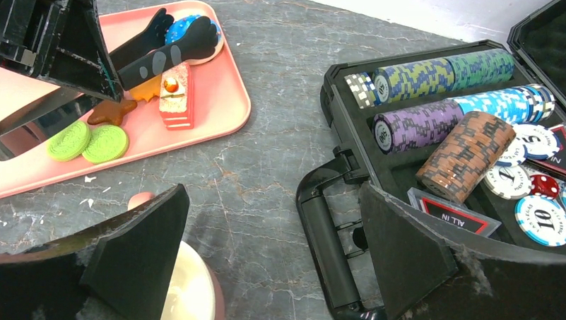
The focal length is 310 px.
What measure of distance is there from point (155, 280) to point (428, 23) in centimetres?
47.3

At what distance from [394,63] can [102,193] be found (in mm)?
315

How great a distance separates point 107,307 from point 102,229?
0.073 ft

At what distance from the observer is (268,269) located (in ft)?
0.860

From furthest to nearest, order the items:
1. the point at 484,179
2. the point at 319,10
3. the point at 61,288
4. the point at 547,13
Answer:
1. the point at 319,10
2. the point at 547,13
3. the point at 484,179
4. the point at 61,288

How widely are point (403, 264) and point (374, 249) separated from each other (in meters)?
0.028

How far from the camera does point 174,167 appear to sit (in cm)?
30.2

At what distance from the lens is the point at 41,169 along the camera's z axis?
28.9cm

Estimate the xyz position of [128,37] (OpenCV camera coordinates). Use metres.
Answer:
(-0.196, -0.155, 0.379)

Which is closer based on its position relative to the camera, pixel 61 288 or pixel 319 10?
pixel 61 288

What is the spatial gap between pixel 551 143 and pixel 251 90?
29.0cm

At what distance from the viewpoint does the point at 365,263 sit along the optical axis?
267 millimetres

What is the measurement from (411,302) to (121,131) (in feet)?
0.985

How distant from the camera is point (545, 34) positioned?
327mm

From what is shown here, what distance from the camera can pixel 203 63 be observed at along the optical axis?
36.4 centimetres

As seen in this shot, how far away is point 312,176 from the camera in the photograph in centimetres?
27.5

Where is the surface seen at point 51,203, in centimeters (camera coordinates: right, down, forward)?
(-21.6, 4.0, 27.8)

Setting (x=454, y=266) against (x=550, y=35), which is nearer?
(x=454, y=266)

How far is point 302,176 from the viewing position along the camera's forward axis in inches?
12.03

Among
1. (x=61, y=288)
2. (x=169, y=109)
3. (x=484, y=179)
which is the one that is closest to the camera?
(x=61, y=288)

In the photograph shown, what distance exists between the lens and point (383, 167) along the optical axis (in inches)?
10.08

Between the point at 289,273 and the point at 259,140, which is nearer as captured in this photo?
the point at 289,273

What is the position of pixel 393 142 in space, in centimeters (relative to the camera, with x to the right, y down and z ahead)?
(9.4, -1.5, 26.1)
